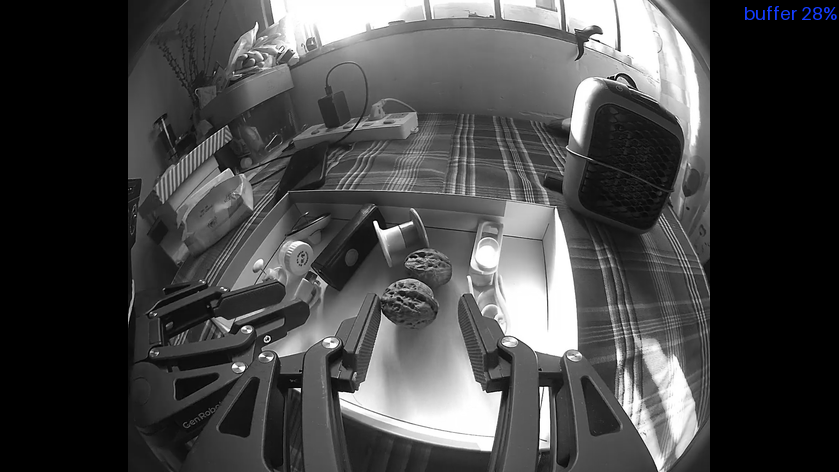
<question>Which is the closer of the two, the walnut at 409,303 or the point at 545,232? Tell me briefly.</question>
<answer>Should be the walnut at 409,303.</answer>
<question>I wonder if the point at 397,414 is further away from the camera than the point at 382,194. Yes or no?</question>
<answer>No.</answer>
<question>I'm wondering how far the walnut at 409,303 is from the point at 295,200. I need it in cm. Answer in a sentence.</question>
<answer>That's roughly 16.8 centimeters.</answer>
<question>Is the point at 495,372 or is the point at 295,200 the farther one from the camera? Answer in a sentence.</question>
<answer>The point at 295,200 is the farther one.</answer>
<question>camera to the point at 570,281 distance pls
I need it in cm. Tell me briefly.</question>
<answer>Somewhere near 9.5 centimeters.</answer>
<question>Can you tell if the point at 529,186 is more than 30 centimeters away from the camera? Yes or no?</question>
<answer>No.</answer>
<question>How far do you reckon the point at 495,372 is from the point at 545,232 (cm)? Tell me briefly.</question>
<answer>roughly 12.1 centimeters</answer>
